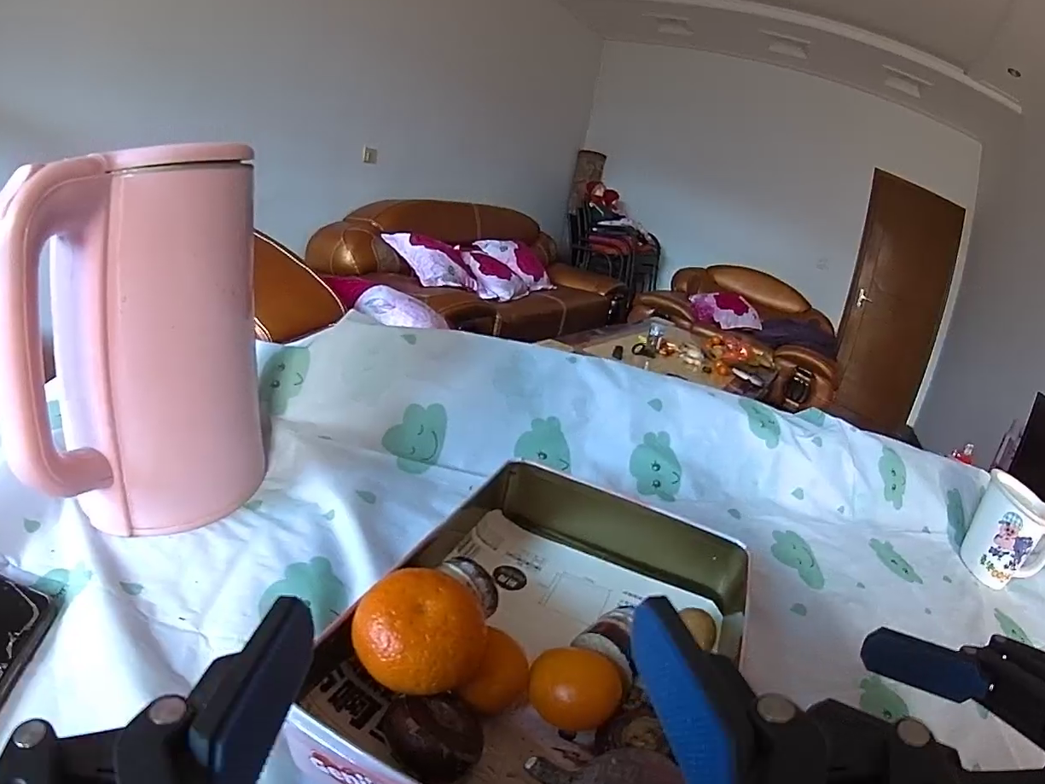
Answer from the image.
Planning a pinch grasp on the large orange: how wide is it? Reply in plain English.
About 4.5 cm across.
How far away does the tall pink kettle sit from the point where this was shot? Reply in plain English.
22.4 cm from the camera.
